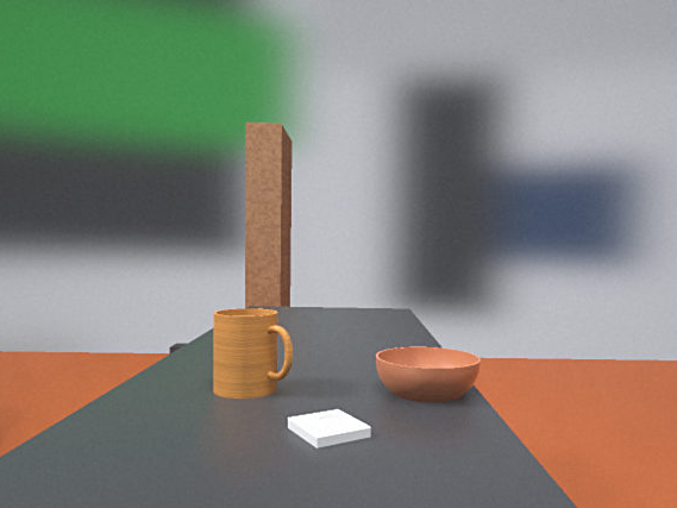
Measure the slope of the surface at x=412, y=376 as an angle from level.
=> 82°
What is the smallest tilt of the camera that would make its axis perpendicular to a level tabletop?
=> 89°
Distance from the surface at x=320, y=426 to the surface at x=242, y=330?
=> 19 centimeters
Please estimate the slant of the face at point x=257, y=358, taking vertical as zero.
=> 0°
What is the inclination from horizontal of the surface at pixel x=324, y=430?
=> 3°
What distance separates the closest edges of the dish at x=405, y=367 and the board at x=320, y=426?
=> 10 centimeters
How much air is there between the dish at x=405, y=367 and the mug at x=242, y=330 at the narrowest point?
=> 11 centimeters
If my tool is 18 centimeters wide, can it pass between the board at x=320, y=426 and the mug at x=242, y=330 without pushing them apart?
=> no
